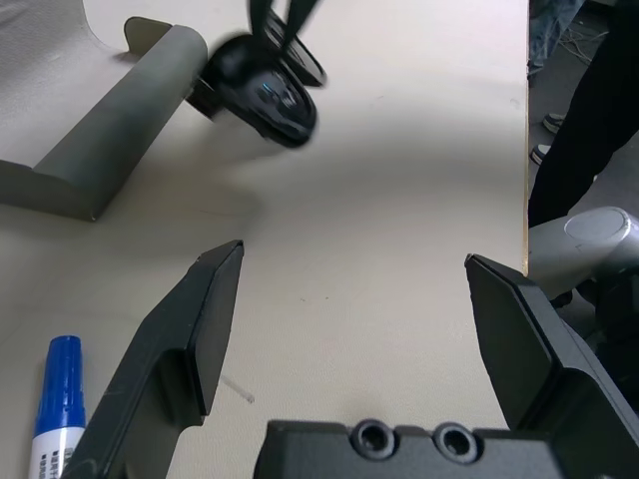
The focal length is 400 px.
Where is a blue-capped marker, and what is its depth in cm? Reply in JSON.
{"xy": [55, 399], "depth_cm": 12.6}
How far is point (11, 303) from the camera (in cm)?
15.8
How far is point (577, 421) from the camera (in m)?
0.076
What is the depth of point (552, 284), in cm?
58.3
